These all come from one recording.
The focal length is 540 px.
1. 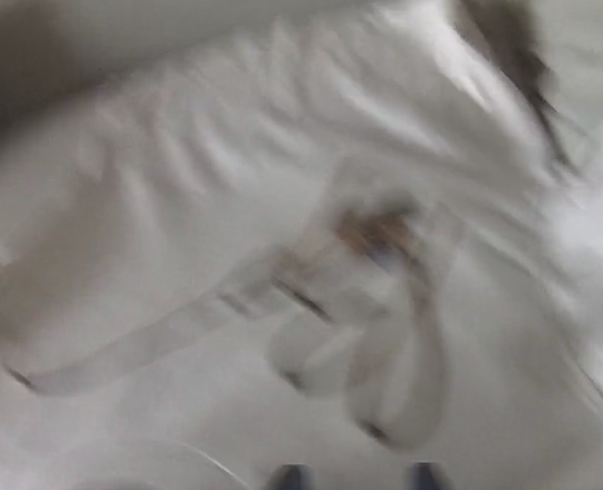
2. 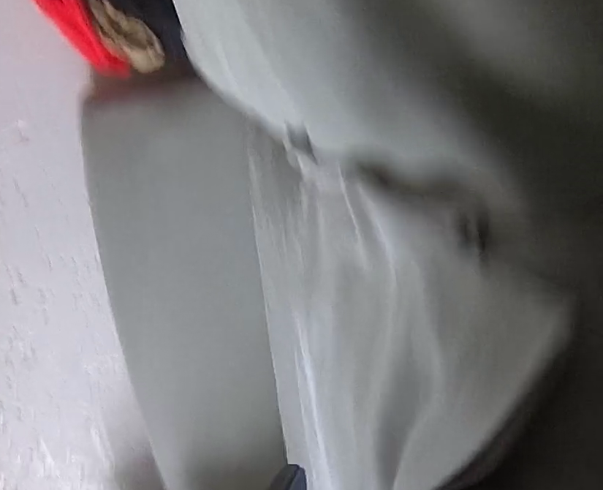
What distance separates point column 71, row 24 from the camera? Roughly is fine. 56 cm
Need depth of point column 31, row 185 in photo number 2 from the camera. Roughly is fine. 79 cm
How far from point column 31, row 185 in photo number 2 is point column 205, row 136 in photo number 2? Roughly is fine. 34 cm
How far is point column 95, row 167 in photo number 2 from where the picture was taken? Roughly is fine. 71 cm
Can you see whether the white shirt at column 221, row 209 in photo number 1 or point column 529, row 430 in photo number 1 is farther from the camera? The white shirt at column 221, row 209 in photo number 1
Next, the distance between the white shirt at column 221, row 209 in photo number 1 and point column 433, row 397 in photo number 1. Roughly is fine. 21 cm
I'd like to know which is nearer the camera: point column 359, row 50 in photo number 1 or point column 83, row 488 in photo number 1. Point column 83, row 488 in photo number 1
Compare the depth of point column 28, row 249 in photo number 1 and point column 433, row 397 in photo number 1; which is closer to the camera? Point column 433, row 397 in photo number 1
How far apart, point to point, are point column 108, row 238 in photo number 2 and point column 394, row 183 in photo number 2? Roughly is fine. 66 cm
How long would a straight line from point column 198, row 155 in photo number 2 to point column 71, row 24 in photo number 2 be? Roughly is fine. 23 cm
